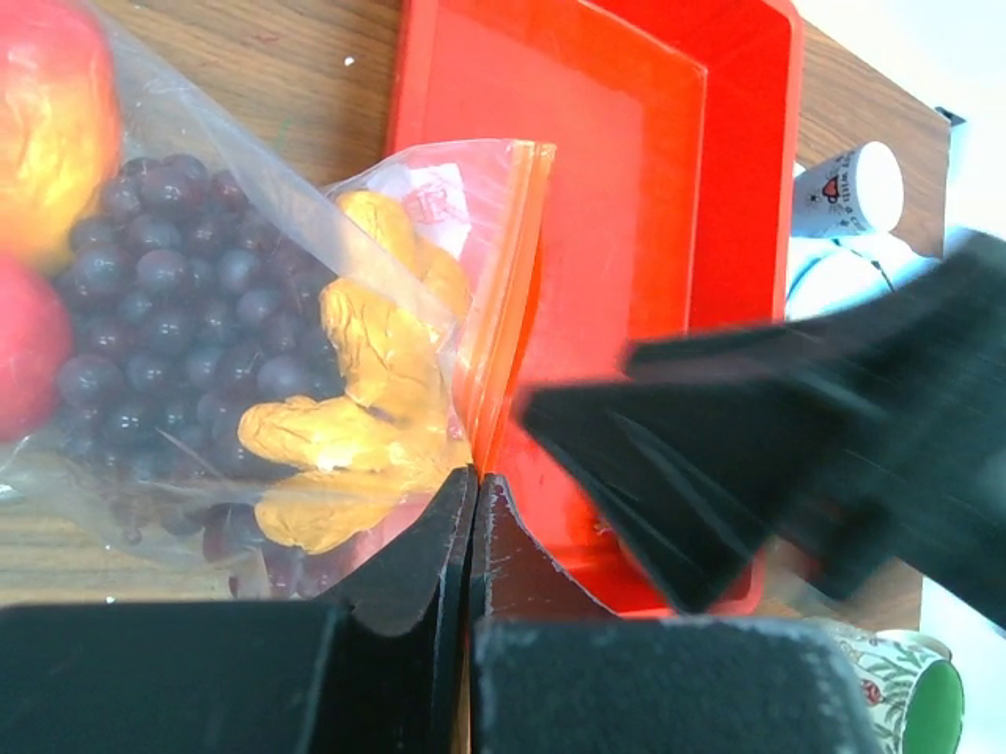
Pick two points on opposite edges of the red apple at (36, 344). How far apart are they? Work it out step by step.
Actual span ≈ 6.5 cm
Edge pixels: (36, 274), (36, 429)
Span in the image = 429 − 274 = 155 px
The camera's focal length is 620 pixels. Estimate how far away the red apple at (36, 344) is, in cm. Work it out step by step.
Depth = focal length × actual span / span in the image = 620 × 6.5 / 155 = 26.0 cm
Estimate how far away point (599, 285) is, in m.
0.44
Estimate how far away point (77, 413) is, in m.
0.26
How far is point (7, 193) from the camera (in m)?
0.24
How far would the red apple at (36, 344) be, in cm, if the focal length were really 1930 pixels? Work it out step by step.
Depth = focal length × actual span / span in the image = 1930 × 6.5 / 155 = 80.9 cm
